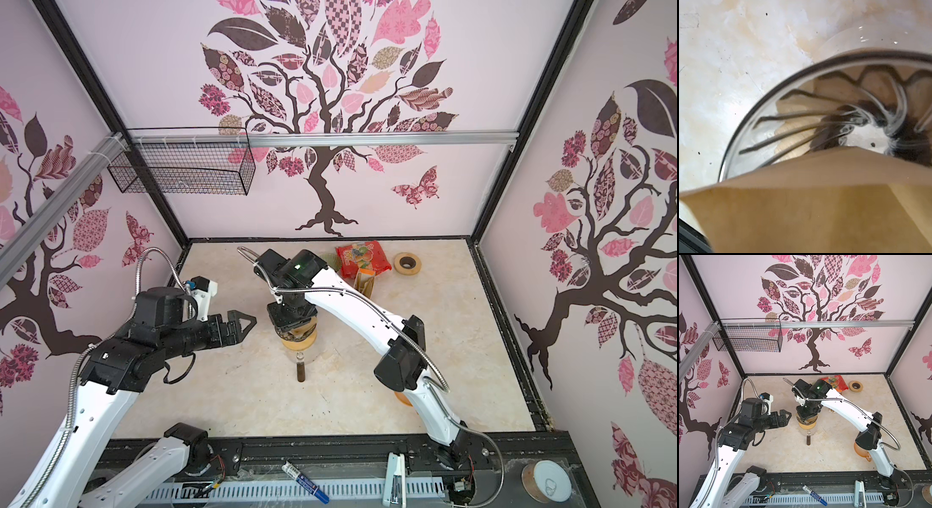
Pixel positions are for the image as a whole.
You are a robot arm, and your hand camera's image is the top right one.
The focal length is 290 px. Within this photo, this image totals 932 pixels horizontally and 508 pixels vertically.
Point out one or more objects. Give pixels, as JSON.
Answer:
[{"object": "brown paper coffee filter", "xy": [899, 247]}]

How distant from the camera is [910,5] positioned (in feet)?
0.767

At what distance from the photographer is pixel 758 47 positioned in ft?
0.865

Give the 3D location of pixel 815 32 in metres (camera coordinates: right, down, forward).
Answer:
(0.008, -0.077, 0.252)

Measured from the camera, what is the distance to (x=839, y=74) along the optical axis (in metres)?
0.086

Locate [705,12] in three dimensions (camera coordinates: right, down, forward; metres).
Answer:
(-0.094, -0.101, 0.261)

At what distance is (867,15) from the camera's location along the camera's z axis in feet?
0.790

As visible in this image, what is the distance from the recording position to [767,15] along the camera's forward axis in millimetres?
254

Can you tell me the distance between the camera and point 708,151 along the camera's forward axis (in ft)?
1.006

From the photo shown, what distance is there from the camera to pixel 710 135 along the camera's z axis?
300 mm

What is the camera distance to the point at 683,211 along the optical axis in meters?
0.338
